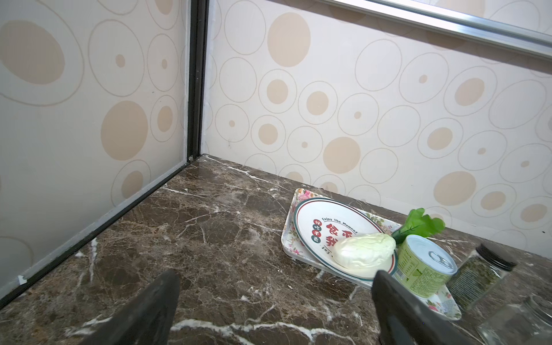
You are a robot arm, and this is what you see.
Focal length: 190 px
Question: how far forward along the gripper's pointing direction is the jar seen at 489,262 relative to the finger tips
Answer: 5.4 in forward.

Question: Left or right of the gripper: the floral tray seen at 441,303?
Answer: The answer is right.

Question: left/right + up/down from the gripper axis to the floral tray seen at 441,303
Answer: You'd move 10.9 in right and 9.2 in down.

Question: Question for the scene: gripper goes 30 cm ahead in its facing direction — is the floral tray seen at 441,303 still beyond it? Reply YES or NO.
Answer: NO

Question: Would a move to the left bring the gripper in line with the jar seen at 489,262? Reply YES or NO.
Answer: NO

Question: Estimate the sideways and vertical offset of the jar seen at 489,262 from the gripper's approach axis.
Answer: It's 12.9 in right and 6.1 in down in the gripper's frame.

